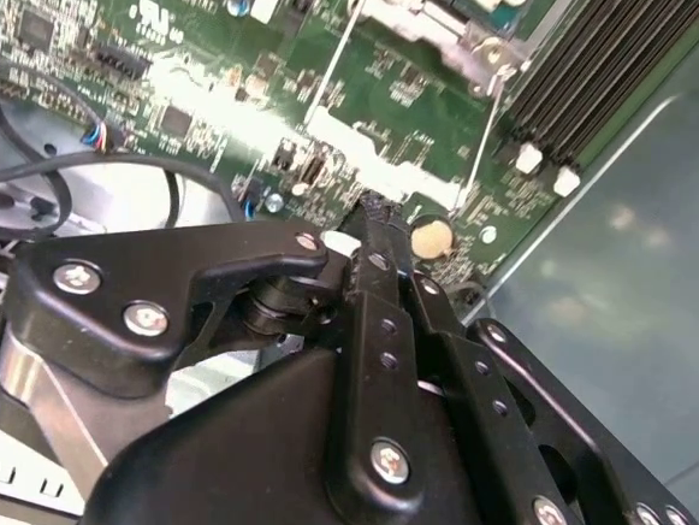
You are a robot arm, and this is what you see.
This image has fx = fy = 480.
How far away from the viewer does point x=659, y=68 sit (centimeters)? 18.6 centimeters.
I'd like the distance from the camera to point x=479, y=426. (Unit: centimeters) 7.9 centimeters.
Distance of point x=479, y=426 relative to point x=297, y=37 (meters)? 0.156 meters.
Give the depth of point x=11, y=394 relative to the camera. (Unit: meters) 0.072 meters.
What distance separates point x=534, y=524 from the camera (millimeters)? 64 millimeters.
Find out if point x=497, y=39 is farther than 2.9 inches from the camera Yes.
